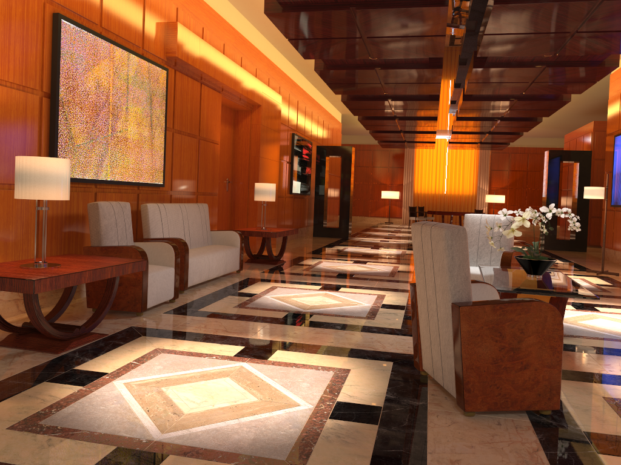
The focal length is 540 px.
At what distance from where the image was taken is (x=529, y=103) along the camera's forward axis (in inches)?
453

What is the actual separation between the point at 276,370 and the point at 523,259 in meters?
2.29

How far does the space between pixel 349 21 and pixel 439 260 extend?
183 inches

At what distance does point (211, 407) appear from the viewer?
2.70 m

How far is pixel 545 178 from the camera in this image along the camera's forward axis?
13616mm

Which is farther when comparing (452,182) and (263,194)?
(452,182)

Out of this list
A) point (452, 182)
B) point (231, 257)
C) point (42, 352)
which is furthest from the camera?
point (452, 182)

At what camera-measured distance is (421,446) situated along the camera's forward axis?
7.76 ft

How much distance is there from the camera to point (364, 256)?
400 inches

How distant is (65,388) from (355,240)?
11542 millimetres

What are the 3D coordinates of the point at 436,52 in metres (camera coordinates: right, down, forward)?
(1.86, -2.33, 7.89)

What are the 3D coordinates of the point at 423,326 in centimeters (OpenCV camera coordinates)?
(67, 68, 319)

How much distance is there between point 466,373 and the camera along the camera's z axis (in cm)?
265

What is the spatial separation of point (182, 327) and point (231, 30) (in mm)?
5908

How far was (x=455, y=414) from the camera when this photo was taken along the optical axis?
2738mm

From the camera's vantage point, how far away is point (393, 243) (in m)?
13.7

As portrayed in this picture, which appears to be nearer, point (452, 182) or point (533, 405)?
point (533, 405)

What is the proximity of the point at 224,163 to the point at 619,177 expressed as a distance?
25.1 feet

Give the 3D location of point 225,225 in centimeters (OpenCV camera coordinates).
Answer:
(-156, 27, 981)

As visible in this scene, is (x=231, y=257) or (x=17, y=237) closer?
(x=17, y=237)

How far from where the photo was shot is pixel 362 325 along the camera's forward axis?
4.59 m

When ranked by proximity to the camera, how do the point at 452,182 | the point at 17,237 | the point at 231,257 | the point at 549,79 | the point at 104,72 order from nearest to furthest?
the point at 17,237 → the point at 104,72 → the point at 231,257 → the point at 549,79 → the point at 452,182

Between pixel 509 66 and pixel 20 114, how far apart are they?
717 centimetres
